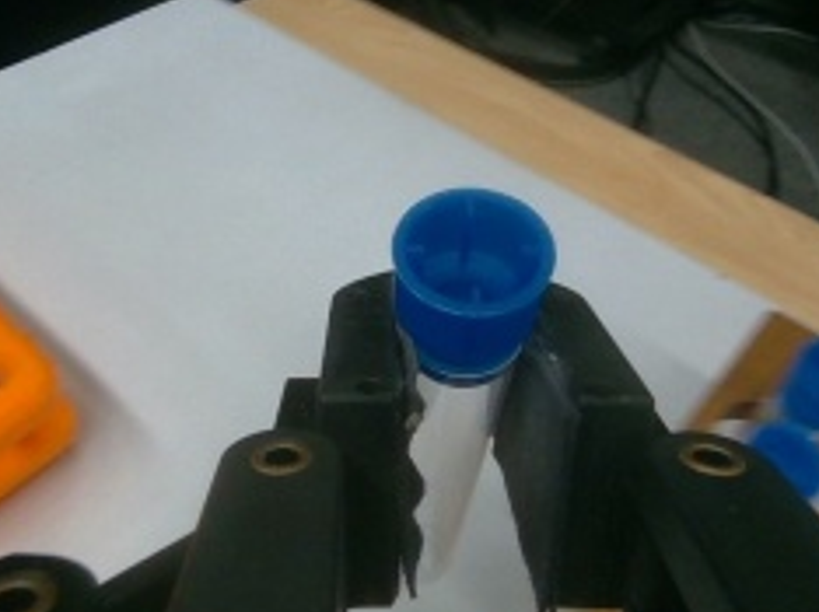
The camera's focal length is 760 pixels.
**Give your best guess for how wide the blue cap near <474, 239> is. Answer in metres.**
About 0.015 metres across.

**How far from the camera would you say the blue cap near <474, 239> is in metres?**
Roughly 0.082 metres from the viewpoint.

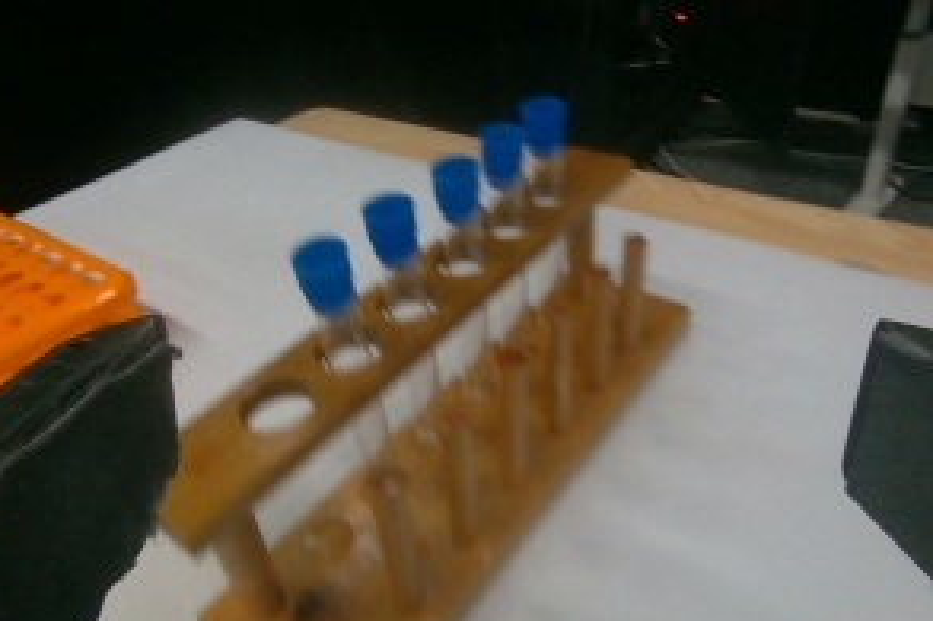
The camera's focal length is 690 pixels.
**How far from the camera would you say the wooden tube rack is in metres?**
Roughly 0.222 metres from the viewpoint.

